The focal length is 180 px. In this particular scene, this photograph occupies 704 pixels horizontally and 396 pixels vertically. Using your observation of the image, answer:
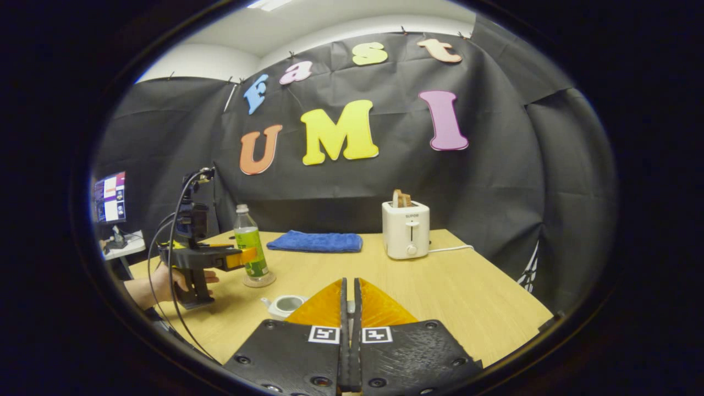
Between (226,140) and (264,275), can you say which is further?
(226,140)

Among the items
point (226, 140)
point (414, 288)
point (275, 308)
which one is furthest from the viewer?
point (226, 140)

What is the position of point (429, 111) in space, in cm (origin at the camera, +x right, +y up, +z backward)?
(29.5, 40.4, -55.5)

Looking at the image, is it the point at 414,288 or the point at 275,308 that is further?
the point at 414,288

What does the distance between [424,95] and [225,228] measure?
141.6cm

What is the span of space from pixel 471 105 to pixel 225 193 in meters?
1.44

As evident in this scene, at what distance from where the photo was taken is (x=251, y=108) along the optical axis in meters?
0.88

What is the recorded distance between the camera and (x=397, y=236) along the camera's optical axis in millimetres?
455

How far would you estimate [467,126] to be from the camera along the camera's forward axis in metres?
0.51

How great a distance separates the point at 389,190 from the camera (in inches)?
26.13

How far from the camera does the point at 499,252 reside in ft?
1.75

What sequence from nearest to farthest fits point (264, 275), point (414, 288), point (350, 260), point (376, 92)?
point (414, 288), point (264, 275), point (350, 260), point (376, 92)

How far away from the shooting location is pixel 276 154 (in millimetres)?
805

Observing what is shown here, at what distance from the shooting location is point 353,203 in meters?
0.71

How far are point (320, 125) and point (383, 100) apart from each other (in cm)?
31.5

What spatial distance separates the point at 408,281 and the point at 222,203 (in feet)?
3.90

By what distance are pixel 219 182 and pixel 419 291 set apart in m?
1.28

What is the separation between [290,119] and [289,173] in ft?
1.12

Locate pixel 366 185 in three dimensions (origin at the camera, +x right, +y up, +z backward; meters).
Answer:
(0.046, 0.077, -0.688)

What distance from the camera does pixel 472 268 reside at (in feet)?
1.12

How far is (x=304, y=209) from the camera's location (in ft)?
2.52

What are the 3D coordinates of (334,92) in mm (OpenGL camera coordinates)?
(-101, 625, -707)

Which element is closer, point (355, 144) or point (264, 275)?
point (264, 275)
